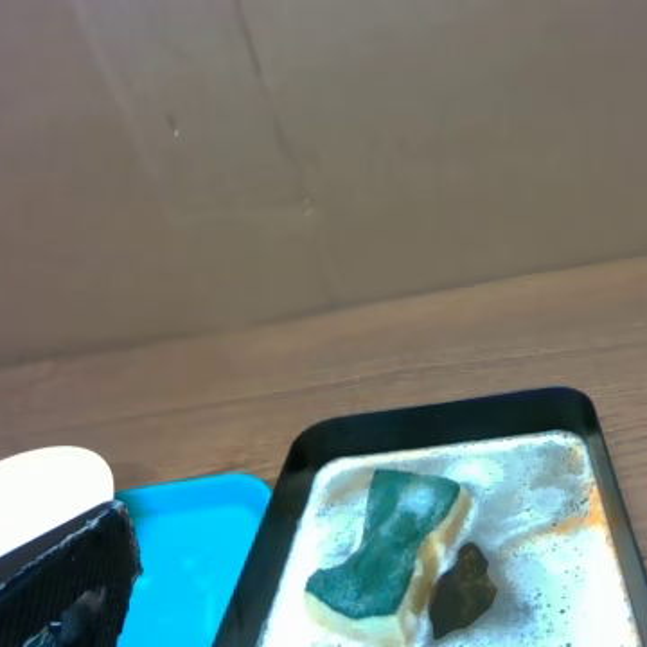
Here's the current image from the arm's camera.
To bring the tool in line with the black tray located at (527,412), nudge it right.
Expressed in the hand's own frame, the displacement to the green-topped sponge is 0.021 m left, 0.151 m down and 0.116 m forward.
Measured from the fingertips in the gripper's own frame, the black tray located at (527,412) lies 0.071 m right, 0.132 m down and 0.237 m forward.
